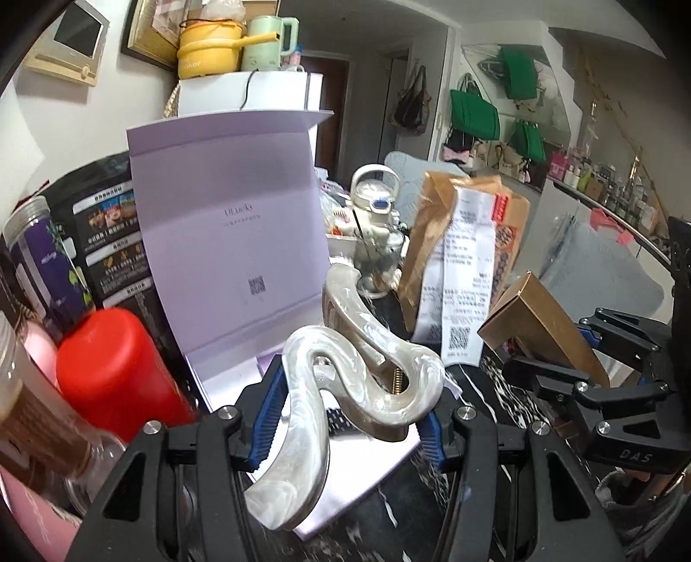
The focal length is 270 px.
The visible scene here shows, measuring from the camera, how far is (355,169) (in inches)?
132.05

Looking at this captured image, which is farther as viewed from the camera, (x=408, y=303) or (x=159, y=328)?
(x=408, y=303)

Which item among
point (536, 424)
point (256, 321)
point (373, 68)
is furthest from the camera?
point (373, 68)

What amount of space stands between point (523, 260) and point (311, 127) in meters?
1.787

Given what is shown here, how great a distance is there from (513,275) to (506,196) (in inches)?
59.33

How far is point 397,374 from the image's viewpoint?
0.100 meters

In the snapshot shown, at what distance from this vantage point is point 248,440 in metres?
0.067

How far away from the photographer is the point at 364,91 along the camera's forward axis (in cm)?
268.8

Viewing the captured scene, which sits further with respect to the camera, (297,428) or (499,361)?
(499,361)

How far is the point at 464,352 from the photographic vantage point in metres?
0.352

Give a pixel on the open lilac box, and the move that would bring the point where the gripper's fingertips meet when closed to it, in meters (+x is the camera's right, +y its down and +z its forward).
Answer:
(229, 225), offset (-0.123, -0.107, 0.131)

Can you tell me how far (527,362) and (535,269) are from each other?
176.3cm

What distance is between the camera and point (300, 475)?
6.5cm

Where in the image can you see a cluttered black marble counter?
(510, 389)

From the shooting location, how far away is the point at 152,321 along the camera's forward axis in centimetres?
23.3

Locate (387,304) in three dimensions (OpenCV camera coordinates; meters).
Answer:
(0.075, 0.020, 0.456)

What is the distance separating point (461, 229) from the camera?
12.77 inches

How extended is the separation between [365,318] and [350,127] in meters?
3.850

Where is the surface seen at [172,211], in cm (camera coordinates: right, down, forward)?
(-17.3, -8.1, 21.7)
